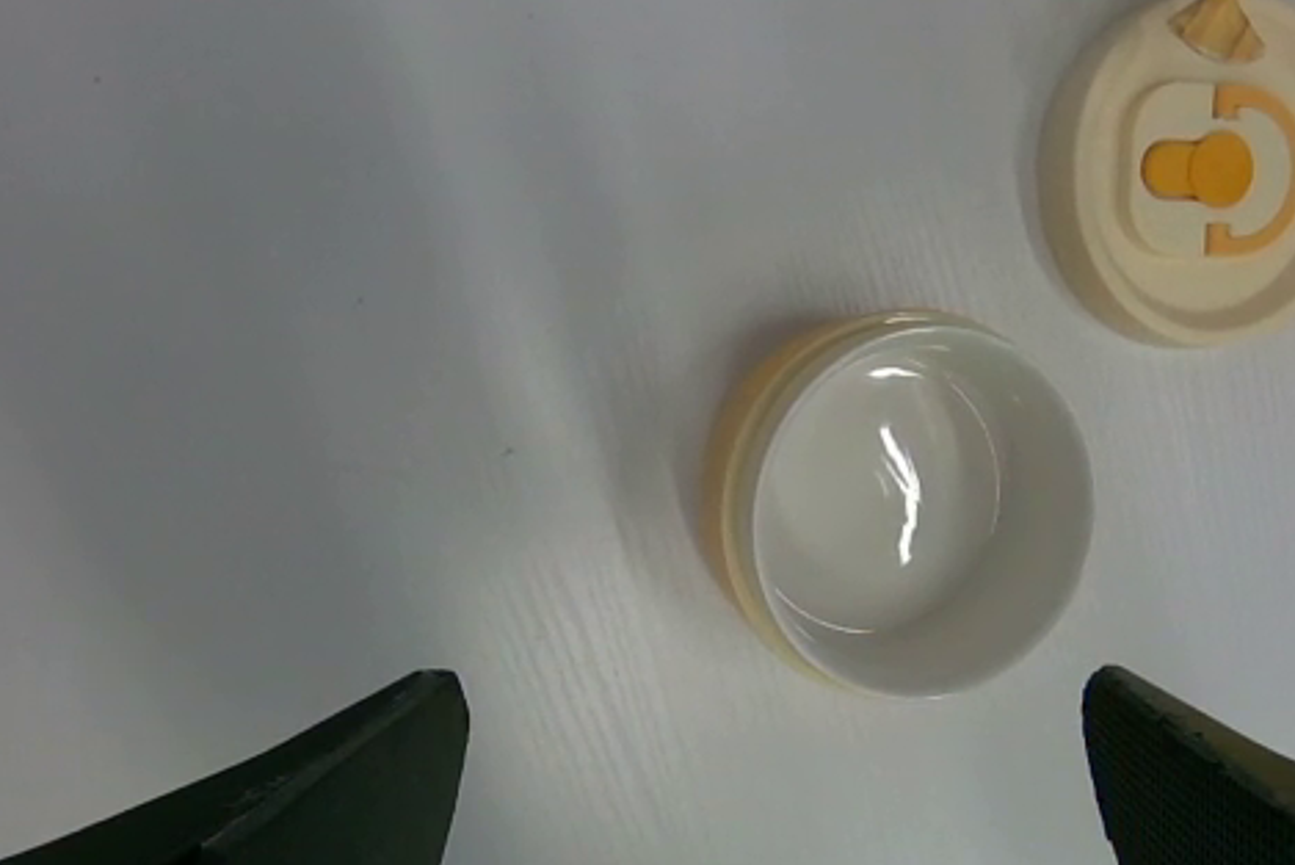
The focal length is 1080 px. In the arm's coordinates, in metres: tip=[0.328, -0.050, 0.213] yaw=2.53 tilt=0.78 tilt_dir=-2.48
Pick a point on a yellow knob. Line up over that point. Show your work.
Yellow knob: at (1205, 169)
Where the gripper would land: (597, 537)
Error right in the picture ≈ 0.201 m
Error up in the picture ≈ 0.117 m
Picture right, in the arm's axes = (cos(yaw), sin(yaw)) = (cos(2.53), sin(2.53)) = (-0.819, 0.574)
Picture up, in the arm's axes = (-sin(yaw), cos(yaw)) = (-0.574, -0.819)
Move = error right × picture right + error up × picture up = 0.201 × (-0.819, 0.574) + 0.117 × (-0.574, -0.819) = (-0.232, 0.020) m
Goal = tip + move = (0.328, -0.050) + (-0.232, 0.020) = (0.096, -0.030) m
Length of the move = √((-0.232)² + 0.020²) = 0.233 m
Already lined up (within 0.02 m)? 0.233 ≥ 0.02, so no
